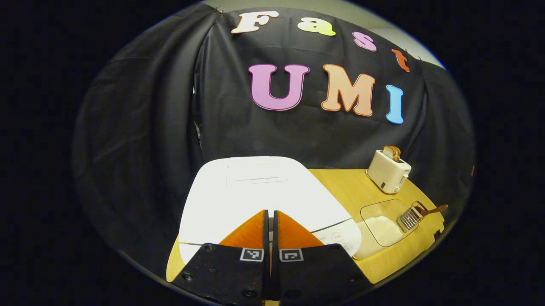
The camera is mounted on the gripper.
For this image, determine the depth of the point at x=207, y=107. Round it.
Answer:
57 centimeters.
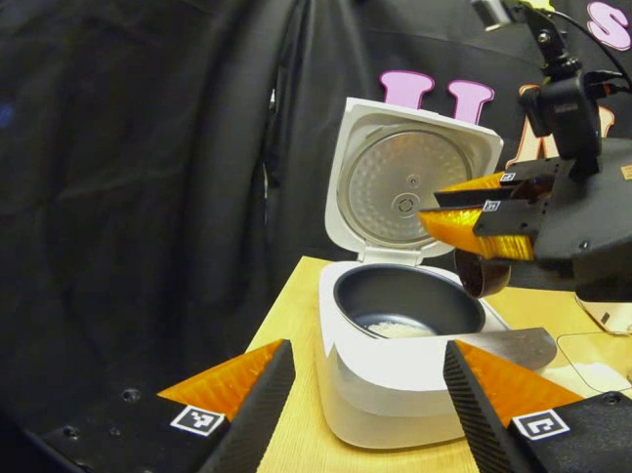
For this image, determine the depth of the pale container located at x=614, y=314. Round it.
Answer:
42 centimeters.
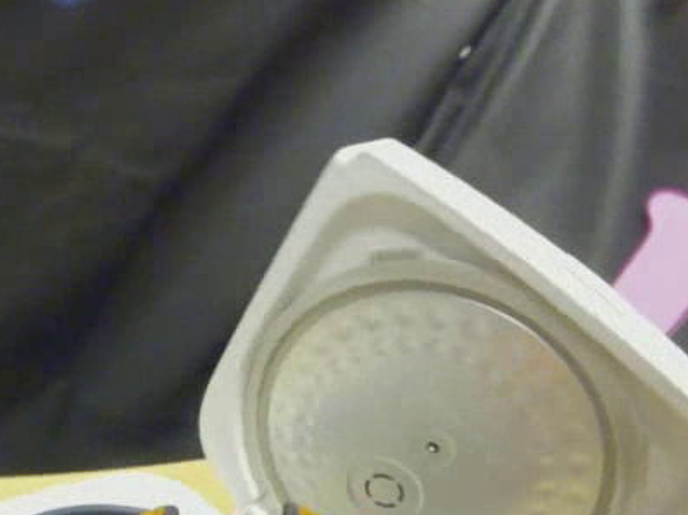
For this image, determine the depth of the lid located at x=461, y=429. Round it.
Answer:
22 centimeters.
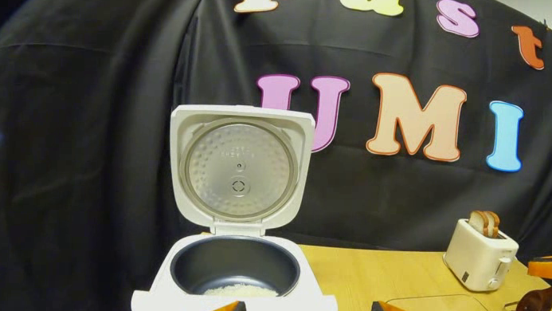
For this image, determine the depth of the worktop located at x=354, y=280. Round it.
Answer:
50 centimeters.
